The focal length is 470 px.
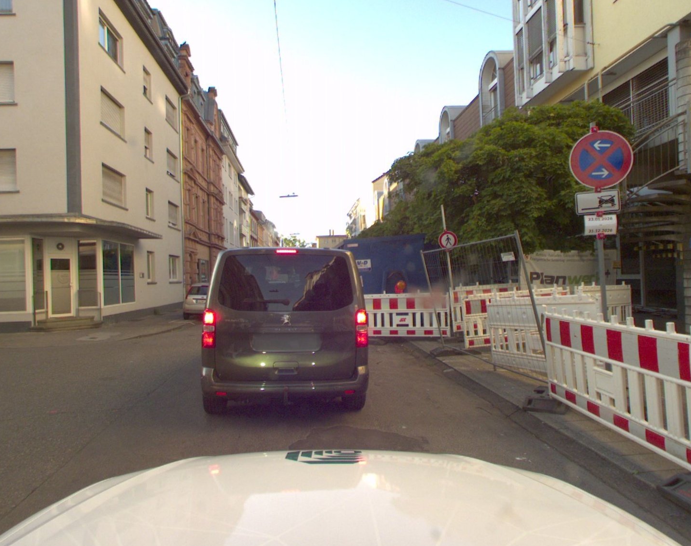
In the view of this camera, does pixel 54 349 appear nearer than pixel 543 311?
No

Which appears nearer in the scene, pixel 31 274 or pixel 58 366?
pixel 58 366

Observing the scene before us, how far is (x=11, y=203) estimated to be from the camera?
44.9 ft

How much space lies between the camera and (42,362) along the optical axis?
8.73m

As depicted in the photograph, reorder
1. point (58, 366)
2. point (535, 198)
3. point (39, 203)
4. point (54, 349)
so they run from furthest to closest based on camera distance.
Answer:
point (39, 203) → point (54, 349) → point (535, 198) → point (58, 366)

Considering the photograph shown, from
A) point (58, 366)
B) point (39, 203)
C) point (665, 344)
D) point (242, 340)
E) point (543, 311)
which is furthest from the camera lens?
point (39, 203)

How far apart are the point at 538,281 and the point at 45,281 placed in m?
14.7

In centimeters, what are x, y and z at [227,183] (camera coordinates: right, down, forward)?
(-1102, -814, 4215)

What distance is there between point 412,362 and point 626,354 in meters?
4.83

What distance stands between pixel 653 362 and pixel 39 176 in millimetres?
16006

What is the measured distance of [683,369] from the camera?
3.26 metres

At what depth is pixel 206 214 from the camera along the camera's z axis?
32987mm

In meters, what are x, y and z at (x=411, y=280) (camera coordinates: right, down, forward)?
(1.71, 0.20, 12.63)

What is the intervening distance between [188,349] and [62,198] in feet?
25.5

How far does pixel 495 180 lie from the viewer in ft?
32.7

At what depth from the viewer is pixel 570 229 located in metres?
13.3

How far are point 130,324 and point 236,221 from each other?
109ft

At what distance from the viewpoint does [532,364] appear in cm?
646

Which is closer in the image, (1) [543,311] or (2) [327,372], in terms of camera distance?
(2) [327,372]

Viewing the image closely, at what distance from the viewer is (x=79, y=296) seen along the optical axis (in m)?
15.4

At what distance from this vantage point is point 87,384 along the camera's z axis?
22.2 ft

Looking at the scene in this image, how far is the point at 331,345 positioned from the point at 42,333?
12726 millimetres

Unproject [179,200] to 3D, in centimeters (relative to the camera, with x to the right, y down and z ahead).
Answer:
(-948, -401, 2574)
